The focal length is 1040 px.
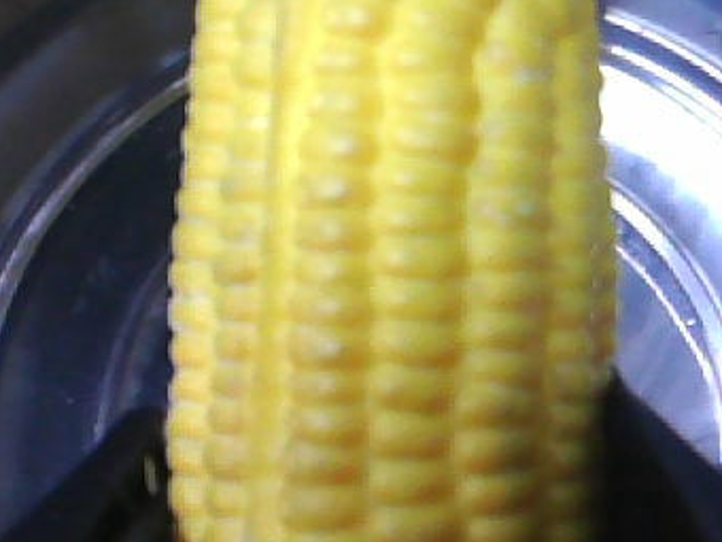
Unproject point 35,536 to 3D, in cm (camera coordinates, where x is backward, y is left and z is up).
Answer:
(-8.5, 2.6, -2.1)

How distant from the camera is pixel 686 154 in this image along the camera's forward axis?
0.210 meters

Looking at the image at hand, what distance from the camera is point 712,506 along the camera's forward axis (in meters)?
0.085

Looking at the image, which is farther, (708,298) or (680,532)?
(708,298)

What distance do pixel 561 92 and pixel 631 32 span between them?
118 millimetres

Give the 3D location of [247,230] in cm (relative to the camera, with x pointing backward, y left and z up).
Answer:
(-9.5, 1.0, 0.4)

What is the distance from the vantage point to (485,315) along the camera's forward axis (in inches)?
3.66

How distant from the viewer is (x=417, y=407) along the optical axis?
0.090 m

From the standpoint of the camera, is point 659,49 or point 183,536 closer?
point 183,536

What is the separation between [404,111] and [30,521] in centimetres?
4.7

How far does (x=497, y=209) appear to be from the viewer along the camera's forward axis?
9.4cm

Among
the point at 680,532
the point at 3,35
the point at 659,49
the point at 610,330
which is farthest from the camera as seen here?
the point at 659,49

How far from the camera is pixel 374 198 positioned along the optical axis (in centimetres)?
9.1

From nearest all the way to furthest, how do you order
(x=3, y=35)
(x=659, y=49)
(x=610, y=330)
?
(x=610, y=330) → (x=3, y=35) → (x=659, y=49)

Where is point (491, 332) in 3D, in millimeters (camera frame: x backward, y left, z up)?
(-93, -12, -5)

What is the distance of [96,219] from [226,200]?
4.68 inches

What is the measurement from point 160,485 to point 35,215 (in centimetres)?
11.1

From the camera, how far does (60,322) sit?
0.208 metres

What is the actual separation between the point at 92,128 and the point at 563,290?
0.131 meters

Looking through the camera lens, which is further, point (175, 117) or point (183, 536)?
point (175, 117)

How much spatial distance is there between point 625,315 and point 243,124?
138 mm

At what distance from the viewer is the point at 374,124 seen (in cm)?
9.2

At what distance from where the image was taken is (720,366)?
0.681ft
